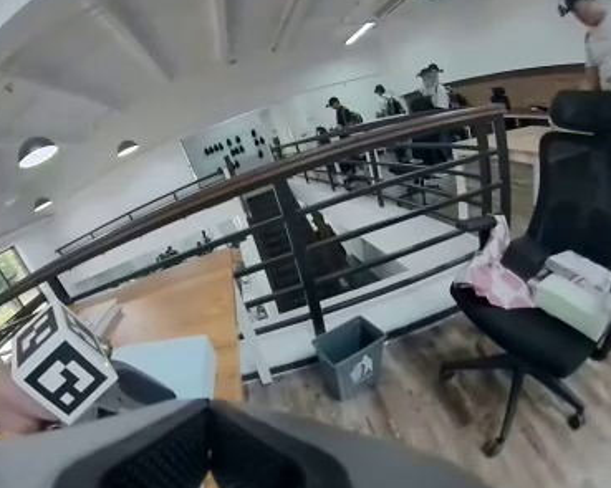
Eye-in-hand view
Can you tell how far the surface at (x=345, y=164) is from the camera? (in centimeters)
421.2 cm
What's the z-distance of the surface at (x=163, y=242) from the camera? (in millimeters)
5850 mm
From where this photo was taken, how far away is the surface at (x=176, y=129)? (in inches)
212.2 in
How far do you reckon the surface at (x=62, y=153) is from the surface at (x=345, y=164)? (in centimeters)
656.0 cm
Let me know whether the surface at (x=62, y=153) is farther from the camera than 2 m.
Yes
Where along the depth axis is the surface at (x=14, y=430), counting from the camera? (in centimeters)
8.3 cm
